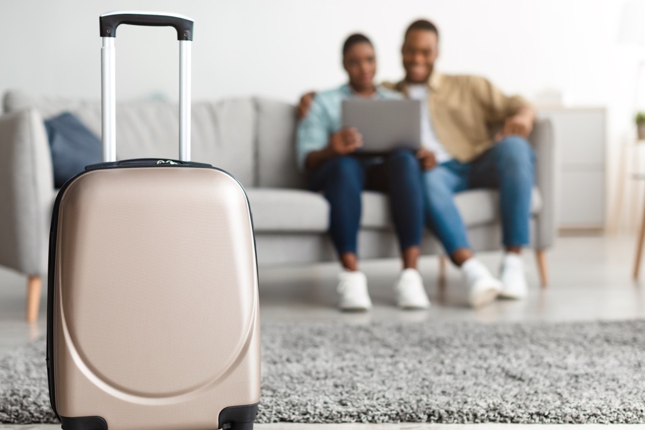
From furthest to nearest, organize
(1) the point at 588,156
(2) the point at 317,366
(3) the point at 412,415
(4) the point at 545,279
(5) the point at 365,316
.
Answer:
1. (1) the point at 588,156
2. (4) the point at 545,279
3. (5) the point at 365,316
4. (2) the point at 317,366
5. (3) the point at 412,415

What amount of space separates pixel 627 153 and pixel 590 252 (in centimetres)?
160

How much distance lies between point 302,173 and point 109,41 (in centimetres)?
182

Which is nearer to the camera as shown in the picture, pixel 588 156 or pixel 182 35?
pixel 182 35

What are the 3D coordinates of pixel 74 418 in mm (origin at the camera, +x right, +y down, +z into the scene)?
(-309, 254, 942)

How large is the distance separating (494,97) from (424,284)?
0.71 meters

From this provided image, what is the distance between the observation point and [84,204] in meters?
0.94

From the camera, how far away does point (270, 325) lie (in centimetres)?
191

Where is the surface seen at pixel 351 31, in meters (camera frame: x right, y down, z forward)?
(0.21, -1.28, 5.33)

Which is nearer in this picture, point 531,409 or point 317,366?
point 531,409

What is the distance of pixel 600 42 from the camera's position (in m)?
5.18

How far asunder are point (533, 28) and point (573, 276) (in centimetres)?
282

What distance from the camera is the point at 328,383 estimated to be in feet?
4.43

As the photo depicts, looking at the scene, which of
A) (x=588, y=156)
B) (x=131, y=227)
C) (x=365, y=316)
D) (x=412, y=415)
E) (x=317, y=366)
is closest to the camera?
(x=131, y=227)

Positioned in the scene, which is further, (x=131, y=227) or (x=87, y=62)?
(x=87, y=62)

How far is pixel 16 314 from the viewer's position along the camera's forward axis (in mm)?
2175

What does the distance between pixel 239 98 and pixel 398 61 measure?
2573mm

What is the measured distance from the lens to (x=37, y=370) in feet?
4.78

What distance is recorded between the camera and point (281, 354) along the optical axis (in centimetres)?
159

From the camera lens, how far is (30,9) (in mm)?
5333

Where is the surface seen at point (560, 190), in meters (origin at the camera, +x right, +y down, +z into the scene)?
(1.51, -0.15, 4.84)

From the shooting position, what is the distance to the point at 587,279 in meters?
2.81

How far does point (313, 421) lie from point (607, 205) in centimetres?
444
